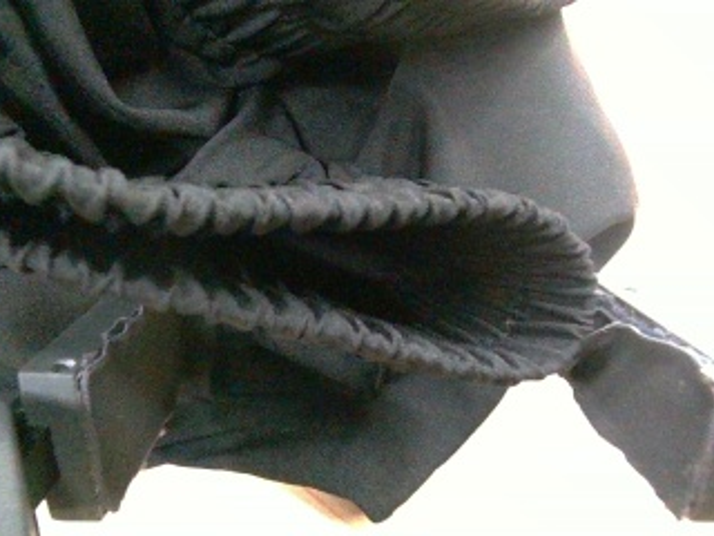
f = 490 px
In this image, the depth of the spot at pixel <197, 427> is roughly 3.6 in.
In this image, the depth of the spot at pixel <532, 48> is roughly 3.7 in.
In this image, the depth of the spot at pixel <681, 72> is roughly 6.5 in.
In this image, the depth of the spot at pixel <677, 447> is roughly 2.8 in.
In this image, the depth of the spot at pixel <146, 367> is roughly 3.0 in.
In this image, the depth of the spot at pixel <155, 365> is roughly 3.1 in.
